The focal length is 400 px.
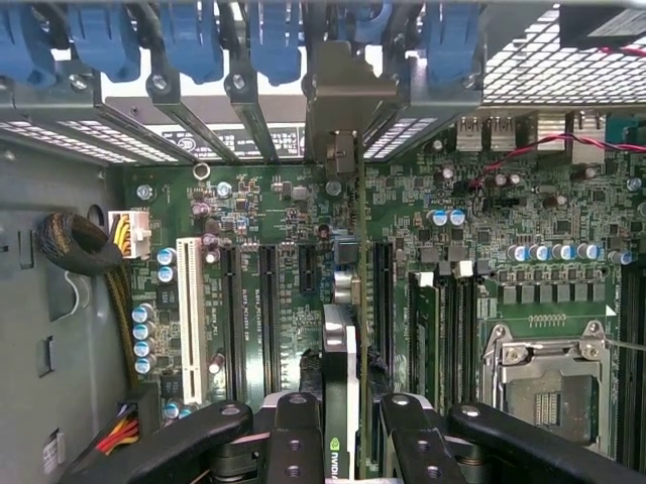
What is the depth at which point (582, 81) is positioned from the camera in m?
0.151

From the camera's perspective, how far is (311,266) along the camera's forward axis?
0.693 ft

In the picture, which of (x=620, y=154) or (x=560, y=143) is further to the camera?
(x=620, y=154)

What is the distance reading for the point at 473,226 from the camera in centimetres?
21.9

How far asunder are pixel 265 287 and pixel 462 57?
5.98 inches

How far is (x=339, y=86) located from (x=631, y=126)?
7.81 inches

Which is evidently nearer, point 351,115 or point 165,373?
point 351,115

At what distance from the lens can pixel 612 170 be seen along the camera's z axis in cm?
22.2

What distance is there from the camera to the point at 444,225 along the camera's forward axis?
0.716 ft

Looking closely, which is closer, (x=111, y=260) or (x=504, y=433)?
(x=504, y=433)

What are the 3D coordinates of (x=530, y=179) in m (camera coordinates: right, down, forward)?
(0.115, -0.037, 0.218)

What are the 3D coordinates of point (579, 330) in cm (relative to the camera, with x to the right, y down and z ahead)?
(14.8, 4.8, 22.5)

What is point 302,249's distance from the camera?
0.689ft

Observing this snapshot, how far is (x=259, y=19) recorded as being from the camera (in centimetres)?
8.8

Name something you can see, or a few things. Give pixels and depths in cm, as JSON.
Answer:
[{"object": "graphics card", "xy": [343, 383], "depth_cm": 13.5}, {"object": "empty processor socket", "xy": [545, 383], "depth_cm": 22.4}, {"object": "blue slot clips", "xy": [193, 41], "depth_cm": 8.9}]

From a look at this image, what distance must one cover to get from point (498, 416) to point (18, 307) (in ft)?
0.521

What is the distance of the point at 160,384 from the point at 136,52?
0.568 ft

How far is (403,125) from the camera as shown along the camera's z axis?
0.131 metres
